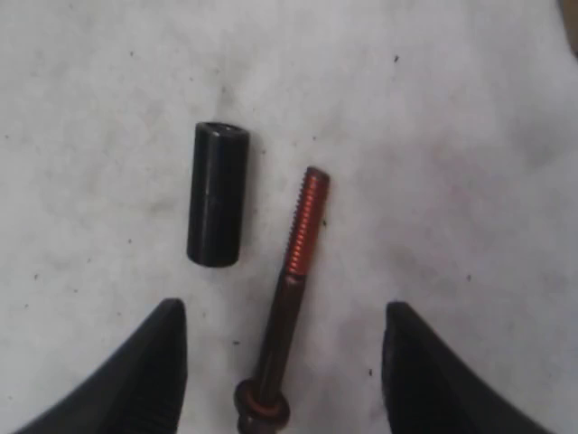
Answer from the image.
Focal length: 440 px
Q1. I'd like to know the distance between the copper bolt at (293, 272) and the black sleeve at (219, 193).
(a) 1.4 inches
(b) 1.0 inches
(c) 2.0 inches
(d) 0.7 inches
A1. a

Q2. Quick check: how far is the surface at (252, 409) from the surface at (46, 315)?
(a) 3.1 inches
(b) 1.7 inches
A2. a

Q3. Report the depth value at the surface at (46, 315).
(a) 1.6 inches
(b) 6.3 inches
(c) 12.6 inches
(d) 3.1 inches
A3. b

